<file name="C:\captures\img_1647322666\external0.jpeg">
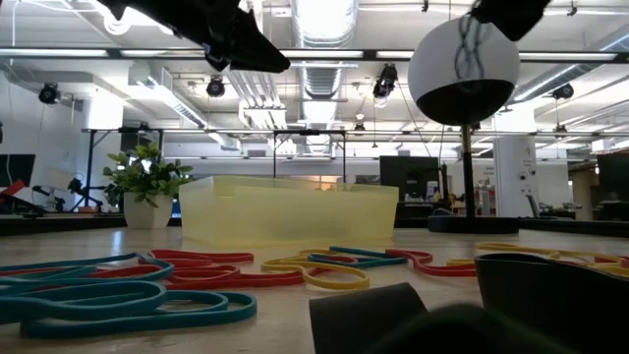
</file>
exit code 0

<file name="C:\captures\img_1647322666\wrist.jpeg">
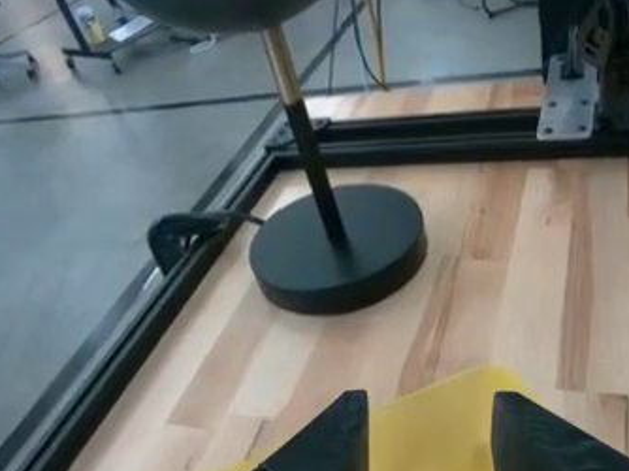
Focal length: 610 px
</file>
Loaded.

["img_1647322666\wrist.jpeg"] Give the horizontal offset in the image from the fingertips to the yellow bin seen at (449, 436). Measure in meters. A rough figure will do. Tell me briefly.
Best guess: 0.03 meters to the right.
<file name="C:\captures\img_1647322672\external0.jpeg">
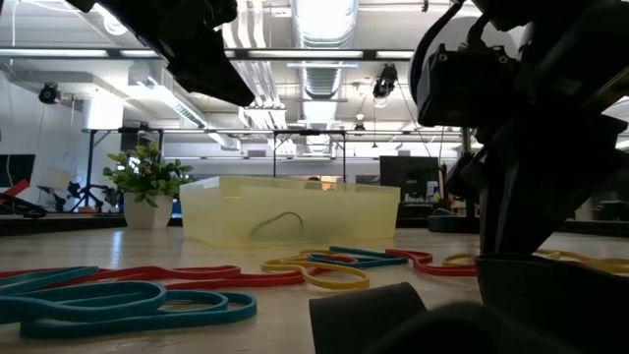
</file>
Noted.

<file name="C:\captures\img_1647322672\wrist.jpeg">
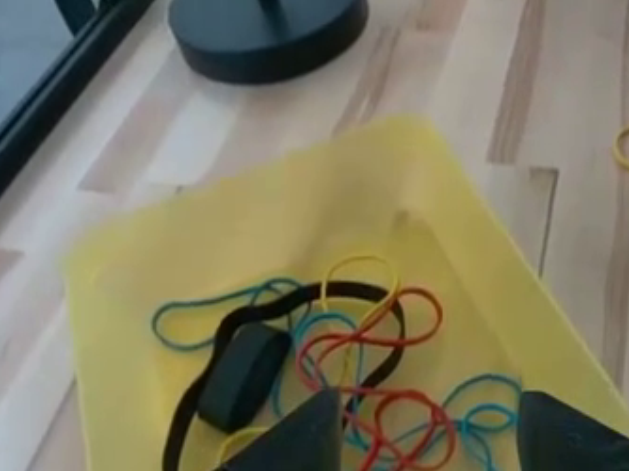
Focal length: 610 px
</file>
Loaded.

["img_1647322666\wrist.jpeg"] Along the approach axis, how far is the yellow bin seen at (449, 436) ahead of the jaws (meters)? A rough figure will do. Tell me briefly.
0.21 meters from the fingertips.
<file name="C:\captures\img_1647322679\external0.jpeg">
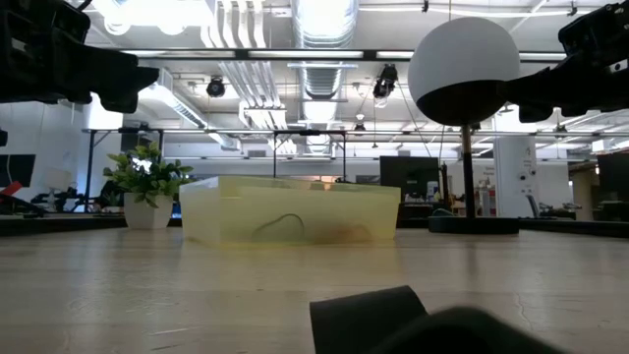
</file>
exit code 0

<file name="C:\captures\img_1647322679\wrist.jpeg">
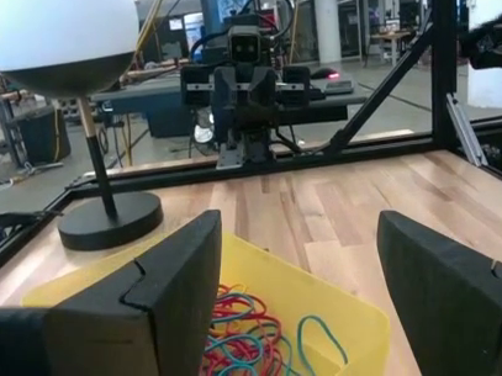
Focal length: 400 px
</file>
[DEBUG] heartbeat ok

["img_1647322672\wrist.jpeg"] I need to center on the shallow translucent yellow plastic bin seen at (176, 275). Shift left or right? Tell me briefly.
Left, that's it.
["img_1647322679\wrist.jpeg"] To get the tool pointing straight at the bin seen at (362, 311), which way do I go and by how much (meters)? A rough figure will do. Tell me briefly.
0.05 meters to the right and 0.13 meters down.
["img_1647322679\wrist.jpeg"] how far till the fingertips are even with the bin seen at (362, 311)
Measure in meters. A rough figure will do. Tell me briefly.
Estimated 0.12 meters.
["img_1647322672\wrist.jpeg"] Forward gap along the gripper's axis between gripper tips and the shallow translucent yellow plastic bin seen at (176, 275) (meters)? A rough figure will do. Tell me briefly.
Approx. 0.22 meters.
